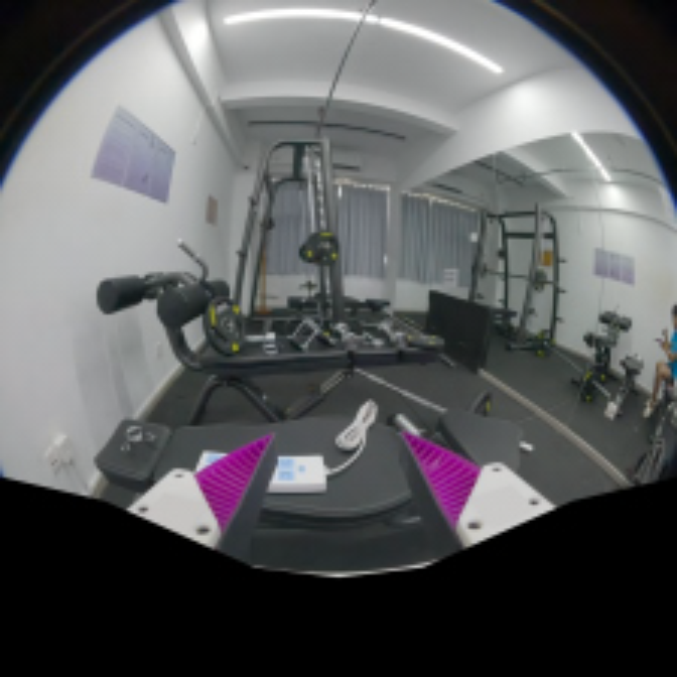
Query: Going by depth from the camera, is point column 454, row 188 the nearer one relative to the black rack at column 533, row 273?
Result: No.
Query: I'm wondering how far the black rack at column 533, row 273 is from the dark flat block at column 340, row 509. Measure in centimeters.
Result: I'd say 390.6 centimeters.
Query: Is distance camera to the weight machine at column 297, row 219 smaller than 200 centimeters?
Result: No.
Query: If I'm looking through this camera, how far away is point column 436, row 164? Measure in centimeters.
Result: 279.0 centimeters.
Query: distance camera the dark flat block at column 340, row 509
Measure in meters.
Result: Its depth is about 0.455 meters.
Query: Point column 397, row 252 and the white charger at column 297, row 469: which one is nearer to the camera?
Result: Going with the white charger at column 297, row 469.
